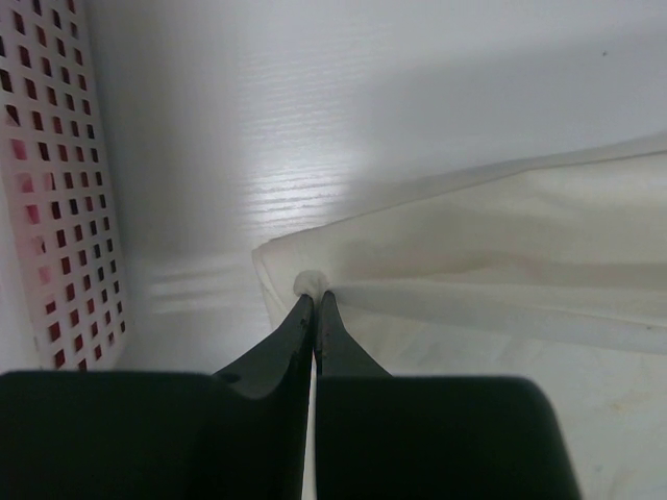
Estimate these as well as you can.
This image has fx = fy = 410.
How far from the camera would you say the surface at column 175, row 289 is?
Close to 22.0 cm.

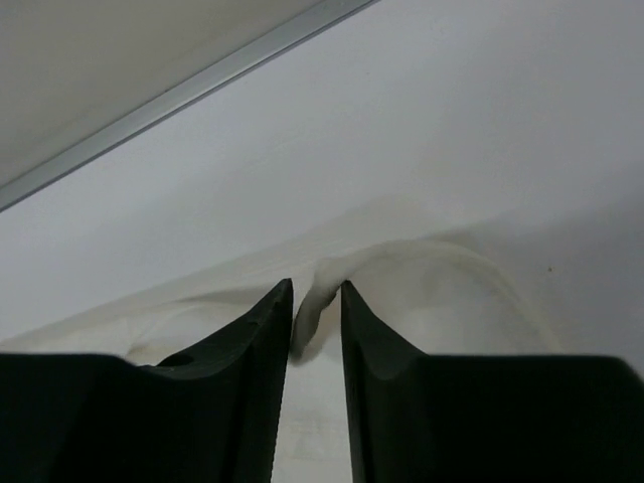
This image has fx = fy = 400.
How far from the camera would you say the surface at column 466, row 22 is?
Close to 25.5 cm.

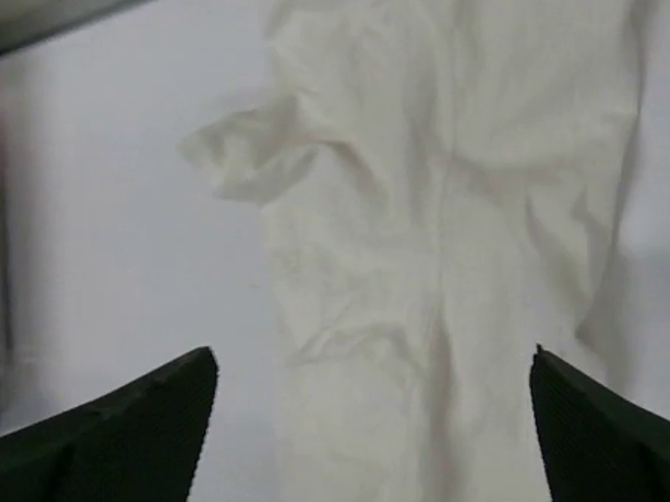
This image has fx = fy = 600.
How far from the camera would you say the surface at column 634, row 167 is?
Close to 26.9 cm.

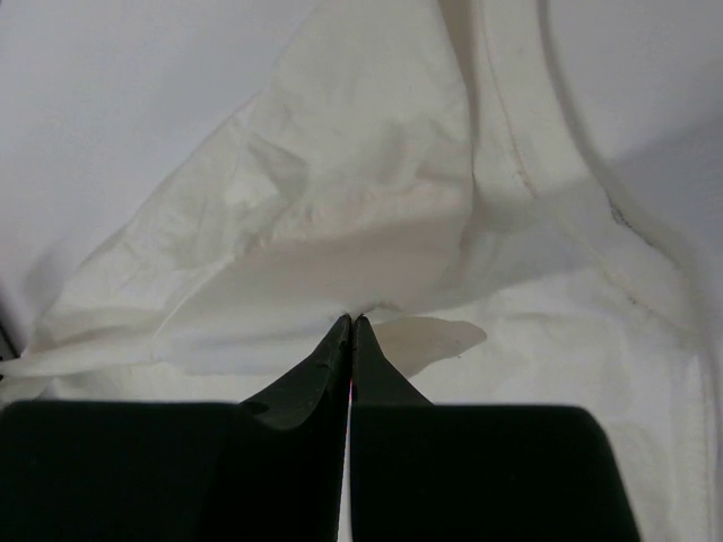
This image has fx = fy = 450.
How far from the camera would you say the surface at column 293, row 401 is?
Close to 7.8 cm.

